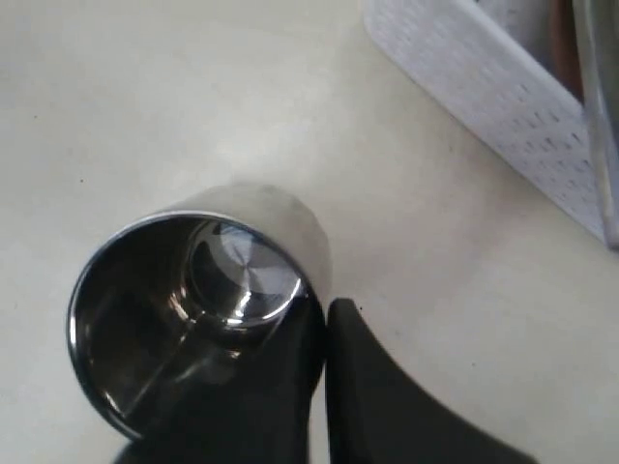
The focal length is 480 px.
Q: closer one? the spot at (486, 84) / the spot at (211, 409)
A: The spot at (211, 409)
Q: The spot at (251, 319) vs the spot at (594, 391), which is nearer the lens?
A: The spot at (251, 319)
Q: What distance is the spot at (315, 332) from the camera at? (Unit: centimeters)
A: 10.1 cm
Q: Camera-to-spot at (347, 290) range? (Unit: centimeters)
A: 20.5 cm
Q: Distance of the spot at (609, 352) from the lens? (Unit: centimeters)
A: 20.6 cm
